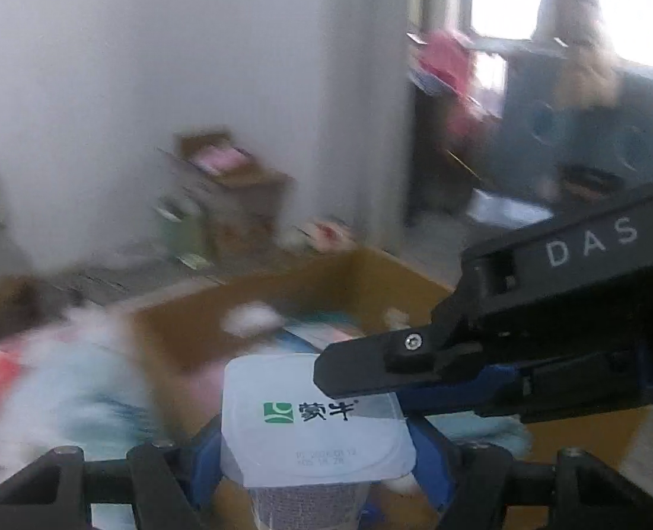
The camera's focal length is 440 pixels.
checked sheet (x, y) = checked sheet not visible
